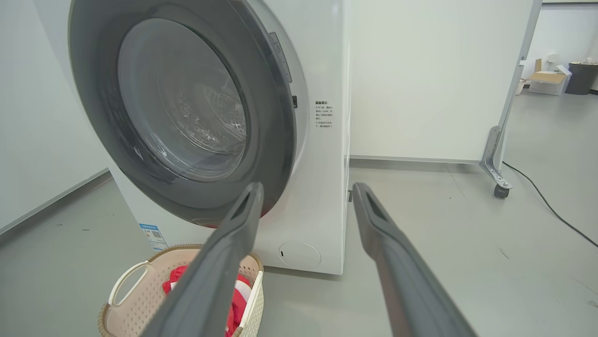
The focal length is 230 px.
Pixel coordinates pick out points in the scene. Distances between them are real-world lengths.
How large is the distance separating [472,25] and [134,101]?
97.3 cm

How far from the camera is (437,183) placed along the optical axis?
3.137ft

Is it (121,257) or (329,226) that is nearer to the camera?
(329,226)

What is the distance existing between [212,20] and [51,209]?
125.4 centimetres

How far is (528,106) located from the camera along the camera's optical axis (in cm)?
188.5

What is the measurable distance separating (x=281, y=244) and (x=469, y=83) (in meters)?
0.843

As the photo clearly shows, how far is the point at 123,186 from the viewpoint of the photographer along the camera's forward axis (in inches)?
22.30

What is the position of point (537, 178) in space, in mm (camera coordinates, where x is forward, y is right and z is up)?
(936, 1012, 24)

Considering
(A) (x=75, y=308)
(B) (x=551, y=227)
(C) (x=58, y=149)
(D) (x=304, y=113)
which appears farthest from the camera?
(C) (x=58, y=149)

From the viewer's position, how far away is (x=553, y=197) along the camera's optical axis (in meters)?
0.817

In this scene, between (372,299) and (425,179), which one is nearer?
(372,299)

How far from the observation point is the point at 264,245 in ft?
1.861

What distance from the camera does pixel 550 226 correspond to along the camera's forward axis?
27.46 inches

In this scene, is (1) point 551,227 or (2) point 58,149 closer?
(1) point 551,227

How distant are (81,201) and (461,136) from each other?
1.668m

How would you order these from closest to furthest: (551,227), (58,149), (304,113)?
(304,113) → (551,227) → (58,149)

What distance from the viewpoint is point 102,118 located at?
1.465 ft

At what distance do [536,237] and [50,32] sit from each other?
1.296 m

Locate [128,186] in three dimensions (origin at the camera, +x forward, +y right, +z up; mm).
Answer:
(564, -425, -7)

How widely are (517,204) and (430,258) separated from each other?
474 mm

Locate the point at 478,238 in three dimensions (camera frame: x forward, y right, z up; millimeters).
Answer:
(683, 544, -167)

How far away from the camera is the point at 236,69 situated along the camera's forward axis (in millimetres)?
316

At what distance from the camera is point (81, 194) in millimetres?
1076
